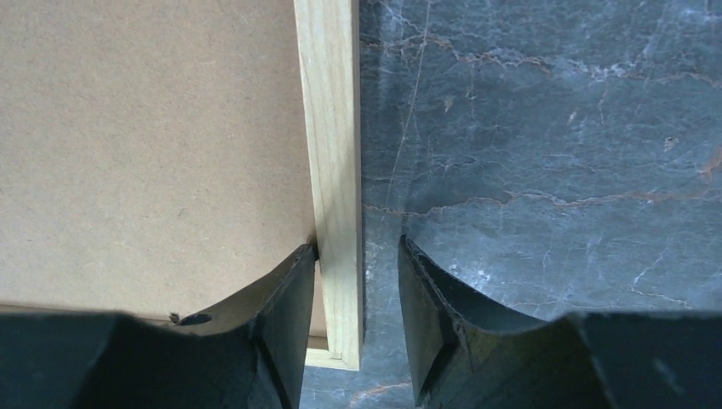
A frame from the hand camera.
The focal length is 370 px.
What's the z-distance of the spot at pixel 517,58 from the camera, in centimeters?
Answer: 10.9
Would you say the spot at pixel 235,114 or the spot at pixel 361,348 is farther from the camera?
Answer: spot at pixel 361,348
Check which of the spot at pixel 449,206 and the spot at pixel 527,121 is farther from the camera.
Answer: spot at pixel 449,206
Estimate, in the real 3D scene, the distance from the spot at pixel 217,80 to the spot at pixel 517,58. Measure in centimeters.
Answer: 9.3
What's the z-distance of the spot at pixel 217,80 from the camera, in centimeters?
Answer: 11.8
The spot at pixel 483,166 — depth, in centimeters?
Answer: 13.0
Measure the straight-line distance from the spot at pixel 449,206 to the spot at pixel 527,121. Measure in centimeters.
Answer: 4.1
